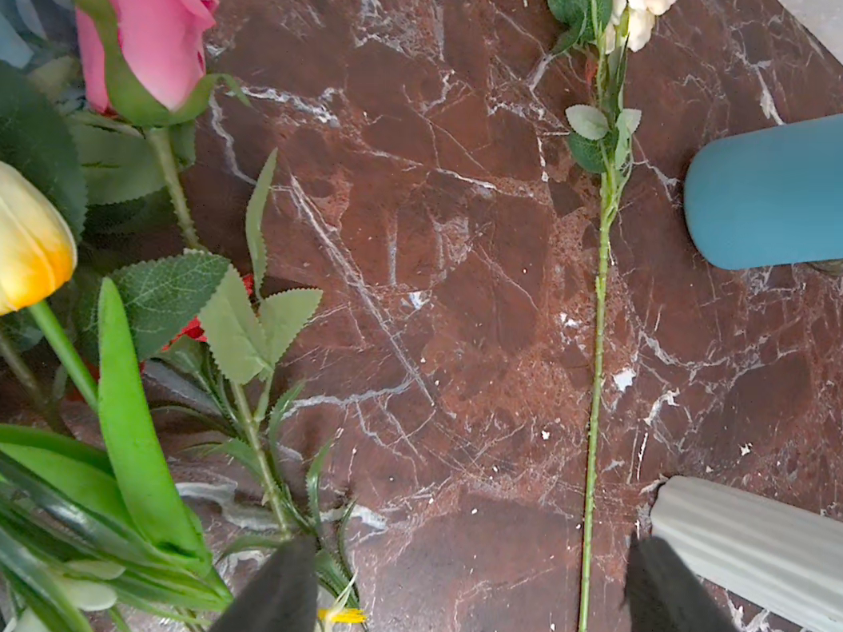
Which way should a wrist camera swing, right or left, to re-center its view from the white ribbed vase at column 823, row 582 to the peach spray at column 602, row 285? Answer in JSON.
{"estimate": "left"}
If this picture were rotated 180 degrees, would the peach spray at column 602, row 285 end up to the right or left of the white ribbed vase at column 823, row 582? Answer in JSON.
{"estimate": "right"}
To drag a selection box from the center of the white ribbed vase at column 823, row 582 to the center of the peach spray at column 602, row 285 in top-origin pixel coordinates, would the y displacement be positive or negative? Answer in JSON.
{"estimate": "negative"}
